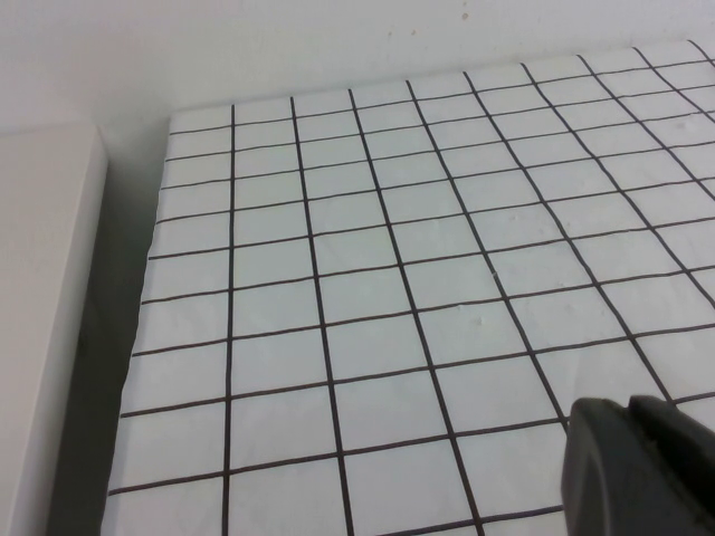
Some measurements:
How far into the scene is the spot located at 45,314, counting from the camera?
The spot located at 45,314 sits 38.0 centimetres from the camera.
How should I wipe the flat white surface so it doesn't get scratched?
Gently, with a soft cloth
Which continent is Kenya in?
Africa
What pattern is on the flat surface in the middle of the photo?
It has a grid of thin black lines on white.
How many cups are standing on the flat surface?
None
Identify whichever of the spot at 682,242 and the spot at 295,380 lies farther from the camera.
Given the spot at 682,242 and the spot at 295,380, the farther one from the lens is the spot at 682,242.
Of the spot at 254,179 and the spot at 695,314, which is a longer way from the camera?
Comparing the spot at 254,179 with the spot at 695,314, the object at greater depth is the spot at 254,179.
